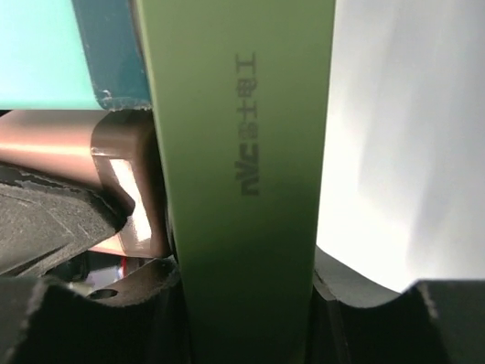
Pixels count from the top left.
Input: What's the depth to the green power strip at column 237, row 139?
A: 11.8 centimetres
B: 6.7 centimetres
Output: B
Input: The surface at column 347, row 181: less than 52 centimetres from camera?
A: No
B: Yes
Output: B
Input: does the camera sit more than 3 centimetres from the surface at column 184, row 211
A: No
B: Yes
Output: B
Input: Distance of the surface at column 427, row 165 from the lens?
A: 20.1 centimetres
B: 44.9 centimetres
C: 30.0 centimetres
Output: A
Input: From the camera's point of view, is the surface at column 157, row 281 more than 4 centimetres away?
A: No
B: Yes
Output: B
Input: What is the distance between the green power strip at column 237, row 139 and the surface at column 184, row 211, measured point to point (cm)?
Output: 1.8 centimetres.
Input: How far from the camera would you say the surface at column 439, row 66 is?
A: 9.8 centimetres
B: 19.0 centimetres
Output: B
